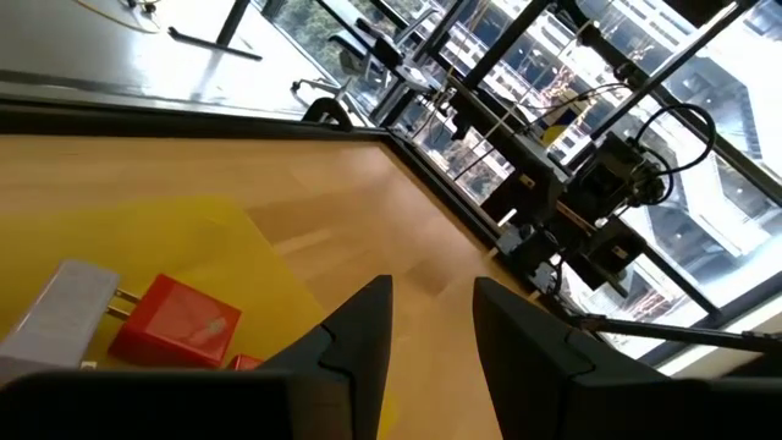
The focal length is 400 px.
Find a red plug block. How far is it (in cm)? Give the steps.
Pixel: (177, 329)
Edge pixels: (132, 312), (223, 355)
Size in pixels = √((223 - 132)² + (355 - 312)²) = 101 px
Real size ≈ 5.5 cm
Distance from the camera = focal length × real size / size in pixels = 400 × 5.5 / 101 = 21.8 cm
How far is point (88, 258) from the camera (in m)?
0.246
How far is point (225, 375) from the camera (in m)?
0.036
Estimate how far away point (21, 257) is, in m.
0.222
